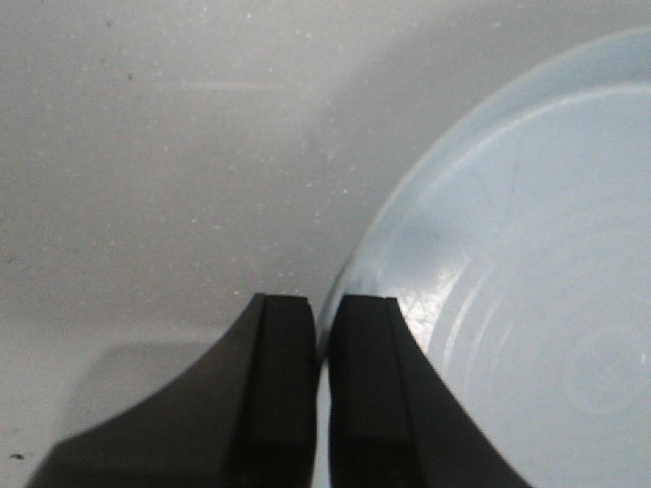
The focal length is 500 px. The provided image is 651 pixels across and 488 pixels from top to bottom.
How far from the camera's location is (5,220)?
0.385ft

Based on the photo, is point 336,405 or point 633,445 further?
point 633,445

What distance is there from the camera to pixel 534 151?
133 millimetres

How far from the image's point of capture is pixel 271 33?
11.7 cm

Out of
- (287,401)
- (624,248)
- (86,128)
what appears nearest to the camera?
(287,401)

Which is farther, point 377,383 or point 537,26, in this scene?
point 537,26

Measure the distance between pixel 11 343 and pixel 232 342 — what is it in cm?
6.8

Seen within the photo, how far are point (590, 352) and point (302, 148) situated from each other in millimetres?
99

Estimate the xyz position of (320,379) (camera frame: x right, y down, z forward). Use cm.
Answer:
(-0.1, 3.6, 11.4)

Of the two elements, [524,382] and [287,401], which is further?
[524,382]

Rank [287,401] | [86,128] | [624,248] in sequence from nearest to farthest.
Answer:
[287,401] → [86,128] → [624,248]

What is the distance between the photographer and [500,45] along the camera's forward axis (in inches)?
4.88

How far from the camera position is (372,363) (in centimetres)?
9.0

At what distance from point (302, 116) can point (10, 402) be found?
0.102 m

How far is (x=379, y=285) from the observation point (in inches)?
5.27

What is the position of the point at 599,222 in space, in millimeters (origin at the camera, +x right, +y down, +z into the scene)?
(74, 0, 136)

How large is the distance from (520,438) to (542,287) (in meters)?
0.044

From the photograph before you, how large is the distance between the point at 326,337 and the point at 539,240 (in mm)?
65

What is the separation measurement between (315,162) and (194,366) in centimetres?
5.9

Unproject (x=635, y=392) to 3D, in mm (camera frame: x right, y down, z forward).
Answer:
(89, 49, 145)

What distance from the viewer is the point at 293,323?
0.102 metres

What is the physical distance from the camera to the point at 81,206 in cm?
11.9

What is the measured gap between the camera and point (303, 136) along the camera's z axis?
12.2 cm
